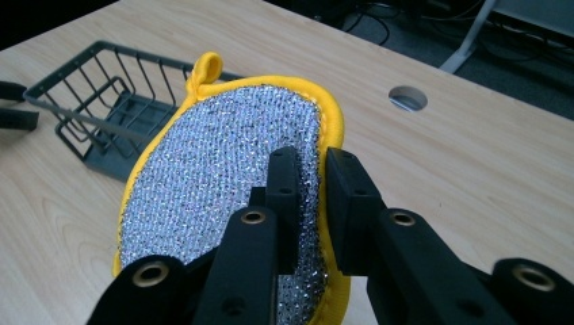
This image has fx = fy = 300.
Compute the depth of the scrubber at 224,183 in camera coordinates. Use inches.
Around 4.3 in.
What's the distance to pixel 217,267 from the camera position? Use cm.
5.6 cm.
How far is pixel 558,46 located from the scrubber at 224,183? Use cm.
Just about 207.5 cm.
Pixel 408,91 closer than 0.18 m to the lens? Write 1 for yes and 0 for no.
0
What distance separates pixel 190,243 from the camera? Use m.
Its depth is about 0.103 m.
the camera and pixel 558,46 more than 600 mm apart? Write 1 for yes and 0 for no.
1
